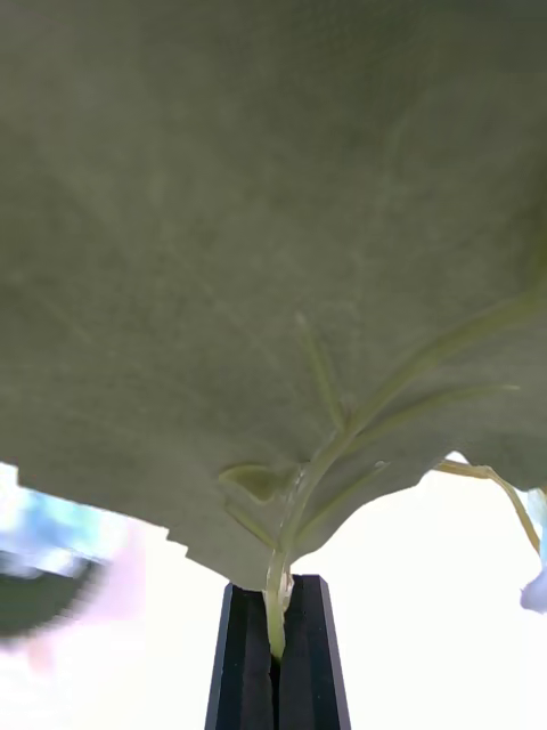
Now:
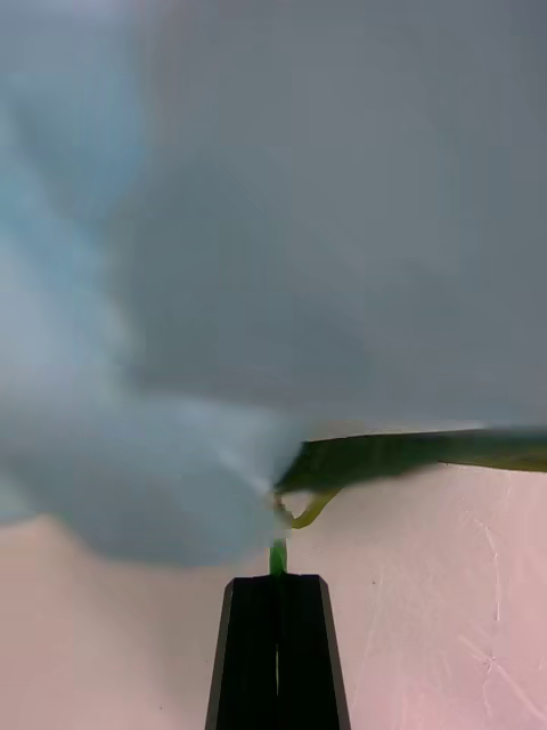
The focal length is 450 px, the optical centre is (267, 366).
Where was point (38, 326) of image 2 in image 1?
out of view
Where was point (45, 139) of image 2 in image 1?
out of view
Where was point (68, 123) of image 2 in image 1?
out of view
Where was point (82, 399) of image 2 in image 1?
out of view
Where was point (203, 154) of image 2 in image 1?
out of view
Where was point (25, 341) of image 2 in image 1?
out of view
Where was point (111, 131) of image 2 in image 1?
out of view
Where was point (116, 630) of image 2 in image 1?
out of view
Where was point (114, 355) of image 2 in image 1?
out of view
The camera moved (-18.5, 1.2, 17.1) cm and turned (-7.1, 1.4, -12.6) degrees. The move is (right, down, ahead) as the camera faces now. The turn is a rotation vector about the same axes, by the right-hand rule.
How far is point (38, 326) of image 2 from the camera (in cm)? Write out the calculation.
Same point in image 1: out of view, so can't triangulate
Depth ≈ 14.2 cm
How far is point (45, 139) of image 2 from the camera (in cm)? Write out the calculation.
Same point in image 1: out of view, so can't triangulate
Depth ≈ 14.7 cm
